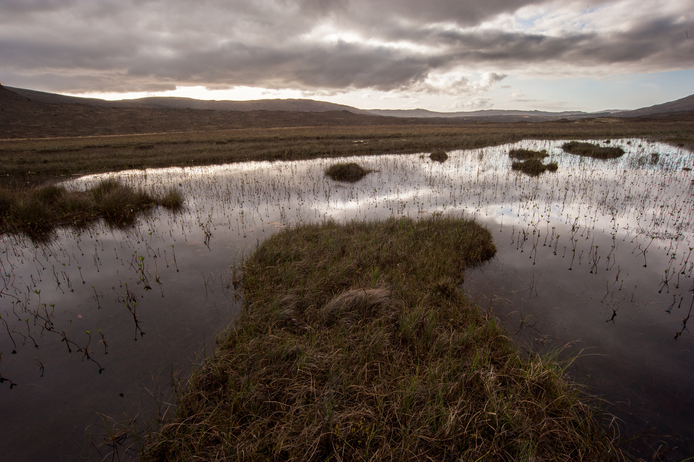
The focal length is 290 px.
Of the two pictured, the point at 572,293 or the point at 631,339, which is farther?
the point at 572,293

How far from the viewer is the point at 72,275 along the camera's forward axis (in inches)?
251

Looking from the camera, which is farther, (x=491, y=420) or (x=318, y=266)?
(x=318, y=266)

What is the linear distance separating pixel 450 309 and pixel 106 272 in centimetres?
736

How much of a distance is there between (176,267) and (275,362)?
442 cm

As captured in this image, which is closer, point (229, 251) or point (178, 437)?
point (178, 437)

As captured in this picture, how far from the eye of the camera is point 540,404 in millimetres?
3113

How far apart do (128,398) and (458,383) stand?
13.0ft

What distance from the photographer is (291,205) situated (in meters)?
11.3

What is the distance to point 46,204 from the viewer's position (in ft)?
33.1

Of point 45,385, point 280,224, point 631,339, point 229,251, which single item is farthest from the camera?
point 280,224

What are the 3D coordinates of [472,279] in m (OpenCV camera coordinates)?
(2.68, 1.04, 6.18)

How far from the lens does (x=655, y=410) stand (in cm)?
340

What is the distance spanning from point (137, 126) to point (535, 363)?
86.9m

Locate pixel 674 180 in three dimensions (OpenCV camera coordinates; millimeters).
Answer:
(14755, -2260, 13031)

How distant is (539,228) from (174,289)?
32.0 ft

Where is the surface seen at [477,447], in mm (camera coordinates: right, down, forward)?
(1196, 1986, 2656)

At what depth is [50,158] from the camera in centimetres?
2252

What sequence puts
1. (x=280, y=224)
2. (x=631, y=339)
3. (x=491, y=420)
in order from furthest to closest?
(x=280, y=224)
(x=631, y=339)
(x=491, y=420)

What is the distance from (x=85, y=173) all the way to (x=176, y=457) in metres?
22.2

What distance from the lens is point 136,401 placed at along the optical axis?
353 centimetres

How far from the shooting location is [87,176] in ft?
56.2

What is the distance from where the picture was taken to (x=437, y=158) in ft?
69.5
